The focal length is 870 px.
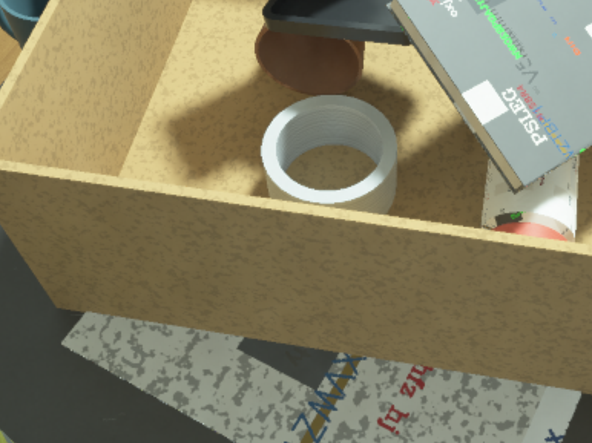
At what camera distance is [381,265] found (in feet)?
1.549

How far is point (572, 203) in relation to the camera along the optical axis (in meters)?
0.572

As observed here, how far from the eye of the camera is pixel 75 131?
592 mm

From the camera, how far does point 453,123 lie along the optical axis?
676 mm

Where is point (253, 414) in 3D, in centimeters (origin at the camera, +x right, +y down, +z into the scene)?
(-2.6, 12.2, 56.7)

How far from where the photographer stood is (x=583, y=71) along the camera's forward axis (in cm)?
56.8

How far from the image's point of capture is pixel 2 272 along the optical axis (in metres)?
0.641

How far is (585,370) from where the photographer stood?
0.527 meters

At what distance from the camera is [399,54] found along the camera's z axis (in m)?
0.719

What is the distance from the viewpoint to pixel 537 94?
1.815 feet
